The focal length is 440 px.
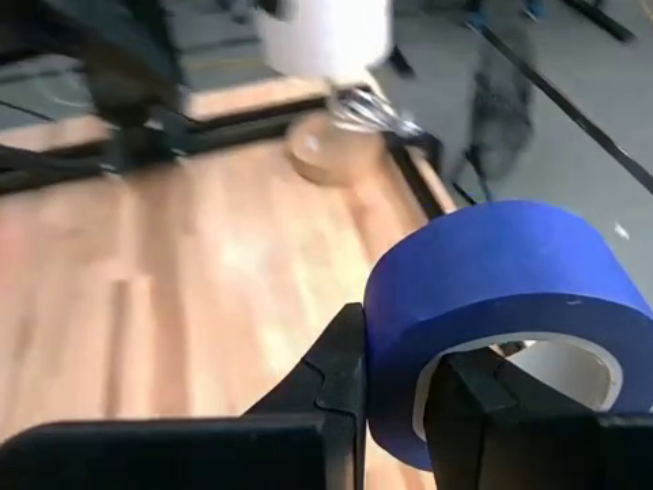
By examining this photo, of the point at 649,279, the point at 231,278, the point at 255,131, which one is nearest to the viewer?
the point at 231,278

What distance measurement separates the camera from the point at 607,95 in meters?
2.181

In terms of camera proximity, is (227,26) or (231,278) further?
(227,26)

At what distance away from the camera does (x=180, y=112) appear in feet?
2.452

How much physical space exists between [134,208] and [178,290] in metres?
0.180

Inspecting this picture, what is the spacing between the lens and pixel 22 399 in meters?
0.473

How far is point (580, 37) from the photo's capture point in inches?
102.82

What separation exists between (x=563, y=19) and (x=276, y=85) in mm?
2805

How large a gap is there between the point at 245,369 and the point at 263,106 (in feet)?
1.571

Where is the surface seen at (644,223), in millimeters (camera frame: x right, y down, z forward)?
(1220, -81, 1609)

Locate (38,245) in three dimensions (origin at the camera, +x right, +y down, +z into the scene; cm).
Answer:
(-39.1, 0.1, 61.9)

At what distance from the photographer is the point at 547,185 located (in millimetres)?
1786

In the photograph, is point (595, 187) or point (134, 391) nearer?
point (134, 391)

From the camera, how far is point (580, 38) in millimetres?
2599

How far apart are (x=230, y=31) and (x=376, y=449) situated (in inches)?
122.65

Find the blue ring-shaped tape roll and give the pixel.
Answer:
(516,320)

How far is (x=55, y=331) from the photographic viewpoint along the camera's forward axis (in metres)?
0.525

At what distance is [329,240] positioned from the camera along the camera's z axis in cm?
57.6
